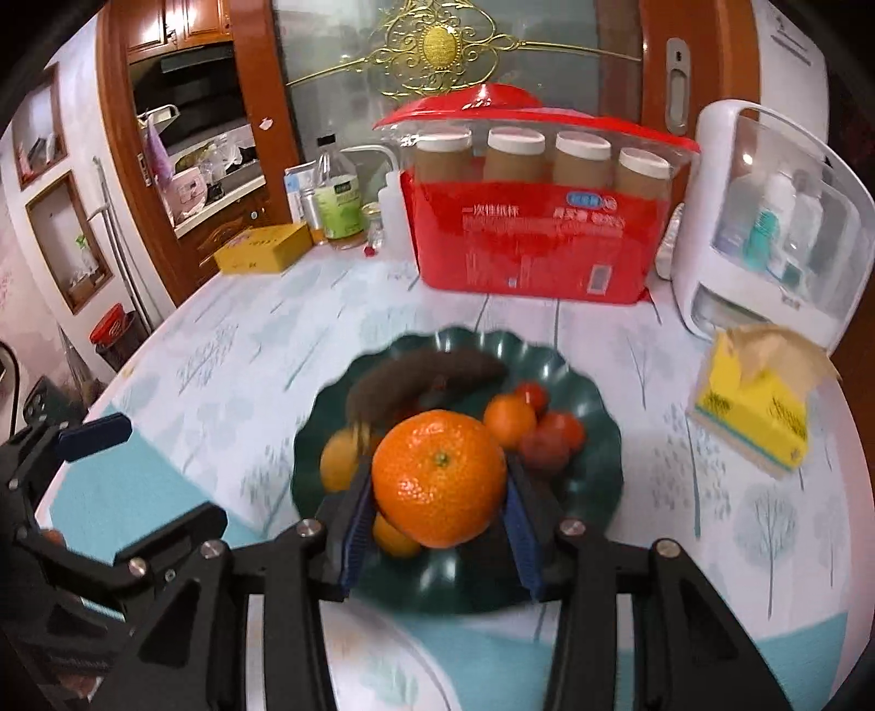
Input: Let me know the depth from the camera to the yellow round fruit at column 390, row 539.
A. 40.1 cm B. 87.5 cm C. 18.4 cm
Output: C
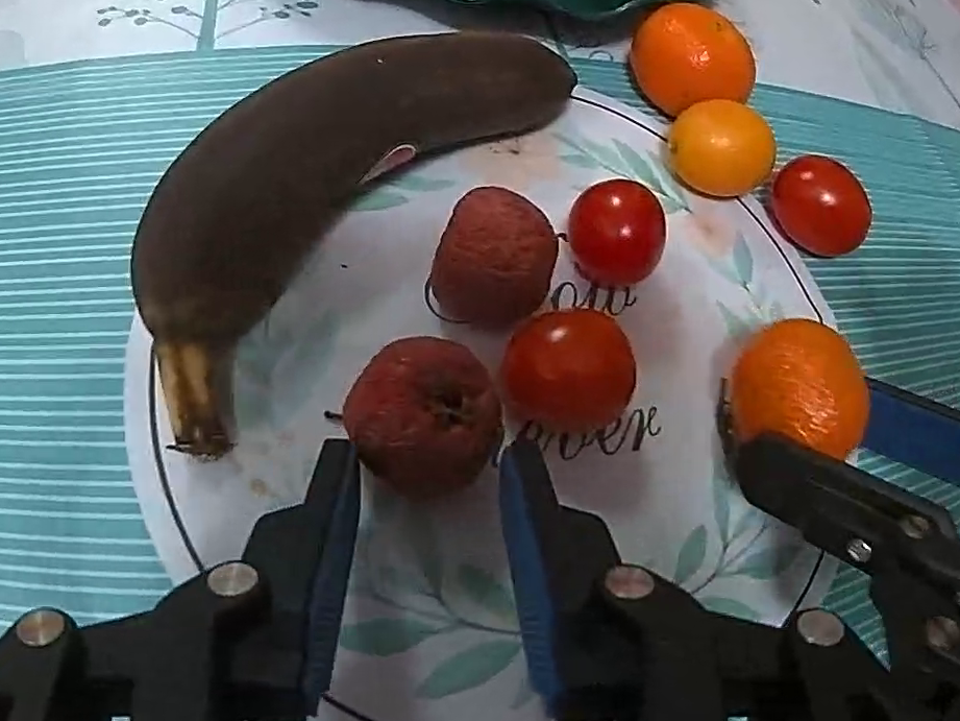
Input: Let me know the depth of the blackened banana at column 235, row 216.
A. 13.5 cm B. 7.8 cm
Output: A
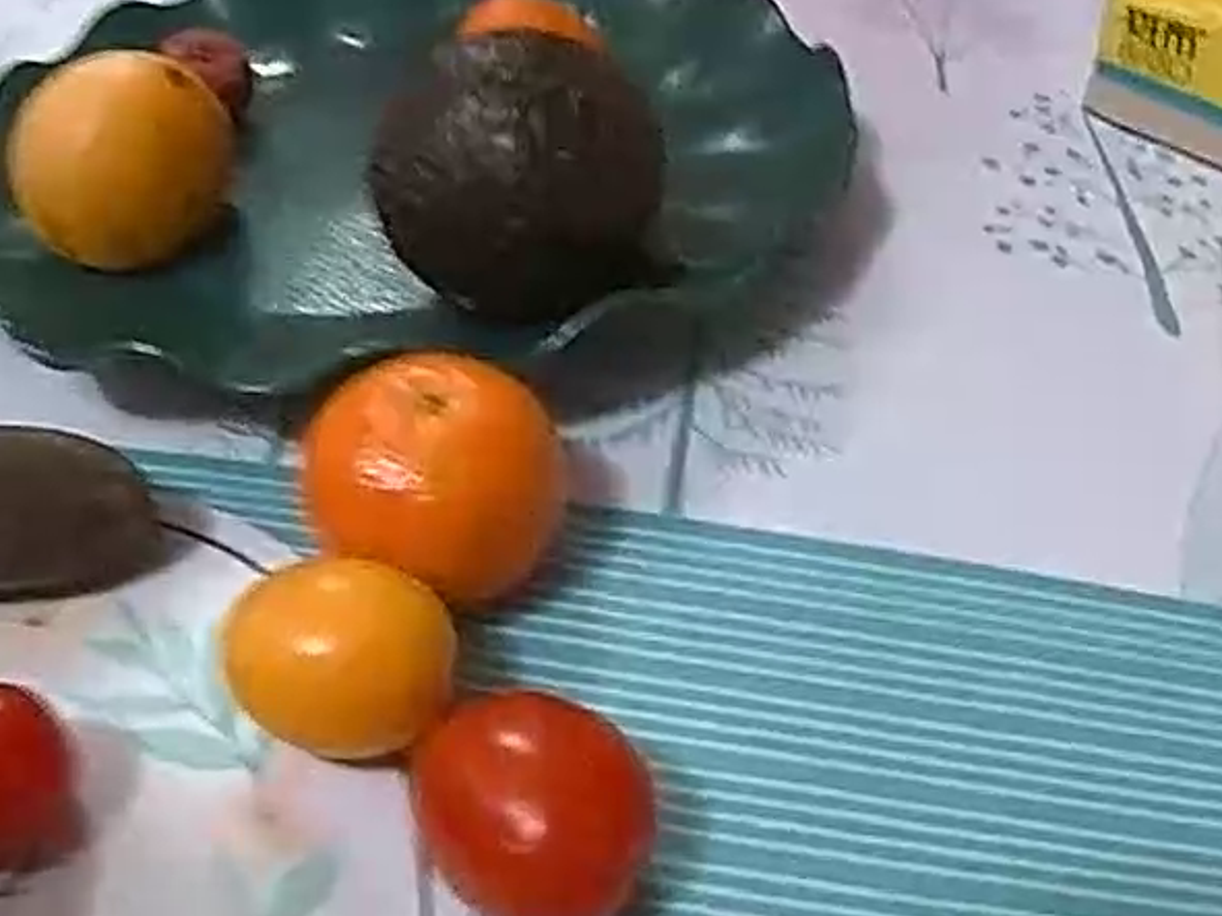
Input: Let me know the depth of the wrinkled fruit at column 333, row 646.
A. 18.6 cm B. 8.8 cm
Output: A
